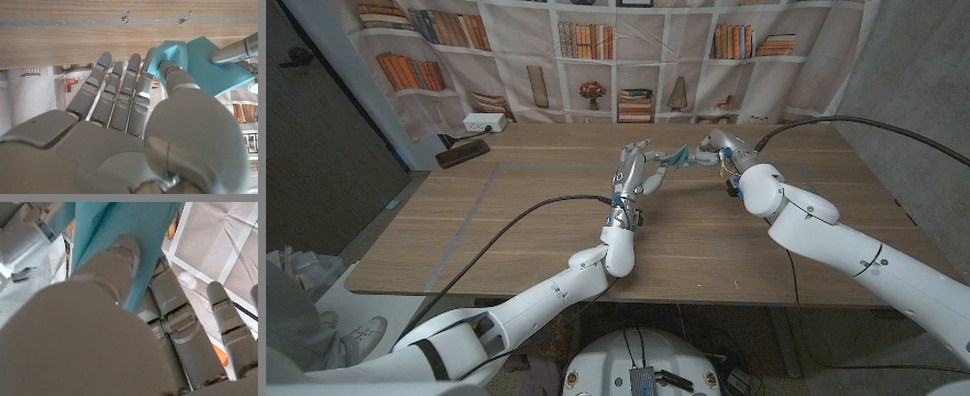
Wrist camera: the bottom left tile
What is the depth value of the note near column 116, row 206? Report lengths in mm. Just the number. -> 151
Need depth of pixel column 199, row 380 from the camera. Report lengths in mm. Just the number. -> 112
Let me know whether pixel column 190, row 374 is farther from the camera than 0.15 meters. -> Nope
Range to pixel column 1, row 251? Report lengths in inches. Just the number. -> 6.5
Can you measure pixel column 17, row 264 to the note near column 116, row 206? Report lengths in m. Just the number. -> 0.069
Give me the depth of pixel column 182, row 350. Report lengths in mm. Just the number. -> 124
